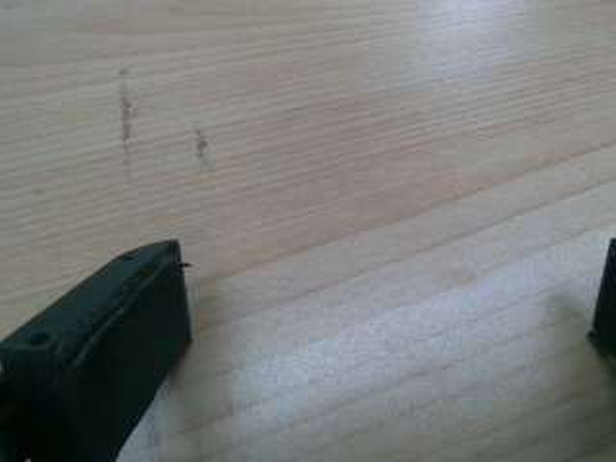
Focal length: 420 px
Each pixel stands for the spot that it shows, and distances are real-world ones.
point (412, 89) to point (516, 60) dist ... 0.036 metres
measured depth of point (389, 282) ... 0.100 metres
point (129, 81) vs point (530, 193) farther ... point (129, 81)
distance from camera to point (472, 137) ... 0.116 metres
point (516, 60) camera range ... 0.128 metres
